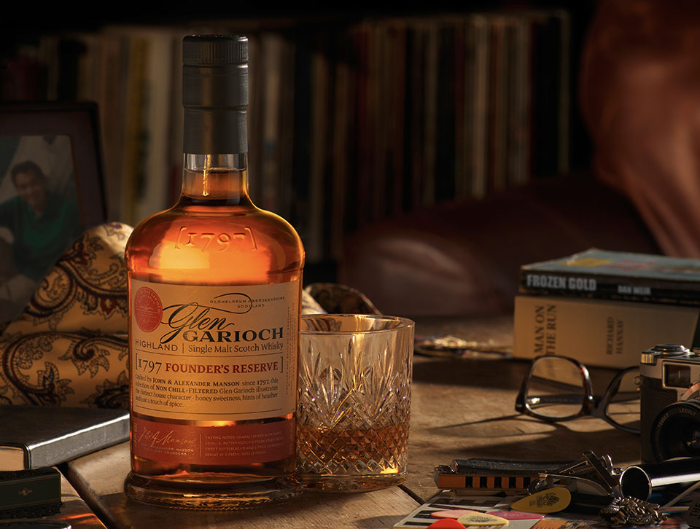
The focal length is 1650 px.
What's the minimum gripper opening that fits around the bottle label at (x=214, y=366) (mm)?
92 mm
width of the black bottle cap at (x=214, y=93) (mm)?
36 mm
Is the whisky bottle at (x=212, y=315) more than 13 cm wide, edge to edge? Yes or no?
no
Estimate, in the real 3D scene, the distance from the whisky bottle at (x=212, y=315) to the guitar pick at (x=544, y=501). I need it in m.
0.211 m
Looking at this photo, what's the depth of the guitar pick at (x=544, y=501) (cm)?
91.7 cm
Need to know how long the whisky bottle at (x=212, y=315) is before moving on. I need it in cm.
26.0 cm
